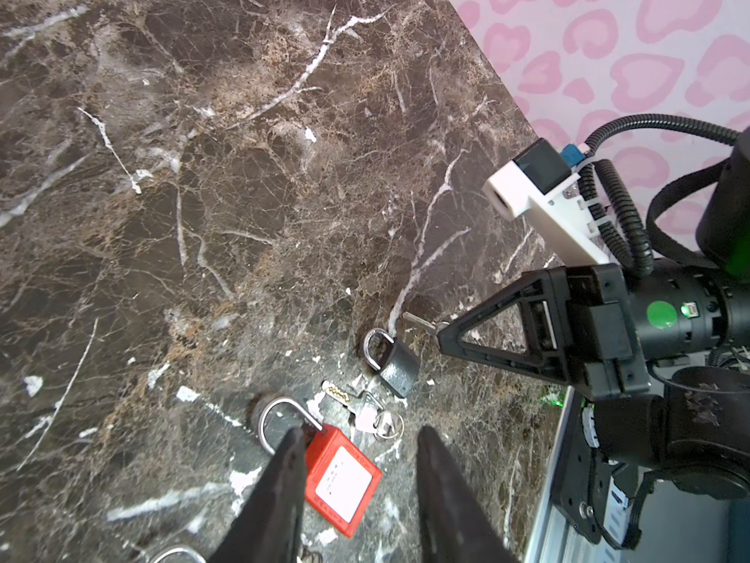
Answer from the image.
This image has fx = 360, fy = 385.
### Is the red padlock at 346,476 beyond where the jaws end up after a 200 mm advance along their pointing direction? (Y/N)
N

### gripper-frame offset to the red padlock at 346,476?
left by 6 mm / down by 132 mm / forward by 75 mm

